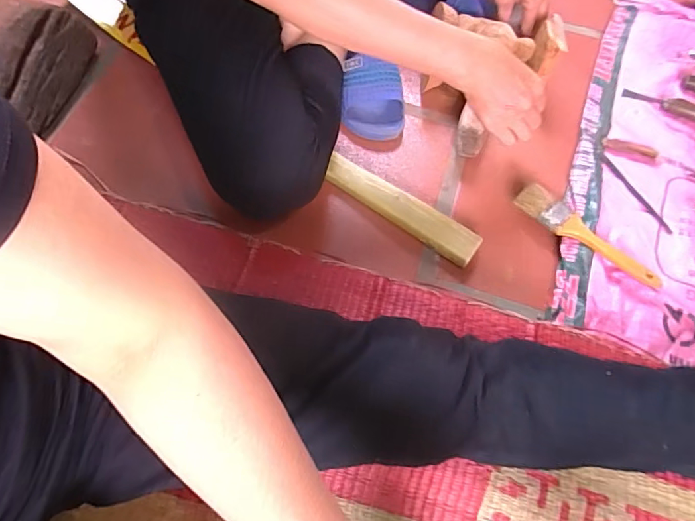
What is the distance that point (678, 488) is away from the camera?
45.9cm

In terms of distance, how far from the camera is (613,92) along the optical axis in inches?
27.11

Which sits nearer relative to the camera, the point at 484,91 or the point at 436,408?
the point at 436,408

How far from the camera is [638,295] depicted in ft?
1.785

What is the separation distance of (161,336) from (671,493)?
0.486 m

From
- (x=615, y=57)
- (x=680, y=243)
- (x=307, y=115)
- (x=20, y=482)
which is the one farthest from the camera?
(x=615, y=57)

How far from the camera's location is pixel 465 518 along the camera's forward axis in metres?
0.448

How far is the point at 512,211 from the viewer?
59.0 cm

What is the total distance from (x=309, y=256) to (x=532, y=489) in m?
0.329

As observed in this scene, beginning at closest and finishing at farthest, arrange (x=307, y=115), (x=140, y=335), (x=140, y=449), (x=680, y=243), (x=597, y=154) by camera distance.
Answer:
(x=140, y=335), (x=140, y=449), (x=307, y=115), (x=680, y=243), (x=597, y=154)

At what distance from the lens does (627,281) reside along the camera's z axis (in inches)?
21.68

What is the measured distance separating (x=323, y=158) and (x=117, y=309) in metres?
0.313

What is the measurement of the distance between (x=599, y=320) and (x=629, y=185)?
200 mm

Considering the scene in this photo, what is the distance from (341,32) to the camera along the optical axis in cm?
47.9

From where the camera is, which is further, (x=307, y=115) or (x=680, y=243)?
(x=680, y=243)

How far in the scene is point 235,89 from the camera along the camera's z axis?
53.7 cm

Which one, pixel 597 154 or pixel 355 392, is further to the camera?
pixel 597 154

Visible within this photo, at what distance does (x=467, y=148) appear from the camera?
0.621 m

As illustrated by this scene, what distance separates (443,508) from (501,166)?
40.5cm

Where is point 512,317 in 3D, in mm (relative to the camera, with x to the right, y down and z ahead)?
(183, 63, 535)

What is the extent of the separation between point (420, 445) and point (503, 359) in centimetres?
10.5

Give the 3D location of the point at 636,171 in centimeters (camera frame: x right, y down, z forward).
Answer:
(37.5, -11.6, 62.8)

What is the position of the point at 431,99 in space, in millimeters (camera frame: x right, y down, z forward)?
(117, -225, 677)
